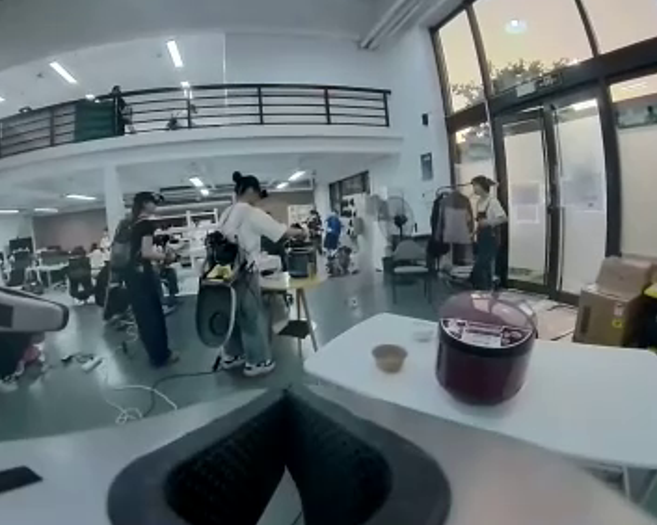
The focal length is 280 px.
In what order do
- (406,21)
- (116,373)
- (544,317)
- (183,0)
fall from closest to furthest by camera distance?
(116,373) < (544,317) < (183,0) < (406,21)

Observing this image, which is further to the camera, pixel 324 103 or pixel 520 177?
pixel 324 103

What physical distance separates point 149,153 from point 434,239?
15.645ft

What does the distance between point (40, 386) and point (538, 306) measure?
519.6 cm

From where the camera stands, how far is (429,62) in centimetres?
425.0

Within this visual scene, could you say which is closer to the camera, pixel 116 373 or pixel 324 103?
pixel 116 373

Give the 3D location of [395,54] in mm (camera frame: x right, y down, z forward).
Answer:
(1442, -4103, 4851)

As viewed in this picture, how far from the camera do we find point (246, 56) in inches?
171.72

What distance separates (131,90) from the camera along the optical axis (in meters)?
3.788

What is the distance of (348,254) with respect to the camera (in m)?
6.775

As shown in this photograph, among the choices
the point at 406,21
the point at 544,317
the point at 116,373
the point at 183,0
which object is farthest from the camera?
the point at 406,21

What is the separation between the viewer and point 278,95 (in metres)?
4.617

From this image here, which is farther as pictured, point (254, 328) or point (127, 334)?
point (127, 334)

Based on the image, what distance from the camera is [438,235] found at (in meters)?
4.311

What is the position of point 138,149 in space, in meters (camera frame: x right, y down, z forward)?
(-3.027, -1.824, 3.742)

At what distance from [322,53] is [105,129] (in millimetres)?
4338

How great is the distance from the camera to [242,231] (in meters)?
1.961

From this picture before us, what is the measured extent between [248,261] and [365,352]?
1.240 meters

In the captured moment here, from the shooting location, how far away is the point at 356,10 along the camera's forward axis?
14.607 ft

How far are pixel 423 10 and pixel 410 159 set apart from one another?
270.6cm

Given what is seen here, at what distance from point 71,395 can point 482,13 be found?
6.700 m

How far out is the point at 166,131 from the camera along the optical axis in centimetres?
379.3

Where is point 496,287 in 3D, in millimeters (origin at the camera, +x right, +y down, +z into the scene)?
(2428, 372, 3867)
